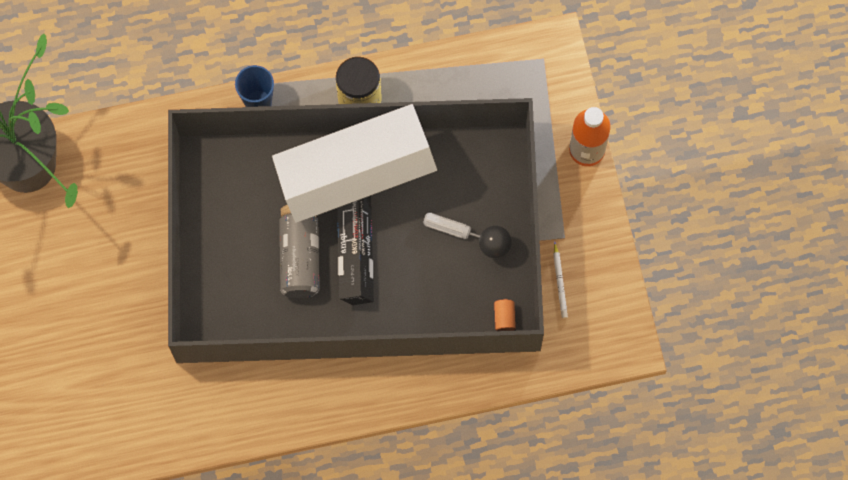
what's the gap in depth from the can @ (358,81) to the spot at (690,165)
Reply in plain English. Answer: The gap is 3.5 ft.
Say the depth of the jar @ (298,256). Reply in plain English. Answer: I'd estimate 12.2 ft.
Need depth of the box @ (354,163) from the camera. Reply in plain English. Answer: Its depth is about 12.1 ft.
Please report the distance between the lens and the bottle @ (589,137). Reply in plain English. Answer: About 12.2 ft from the camera.
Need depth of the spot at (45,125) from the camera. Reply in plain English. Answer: Roughly 12.2 ft from the viewpoint.
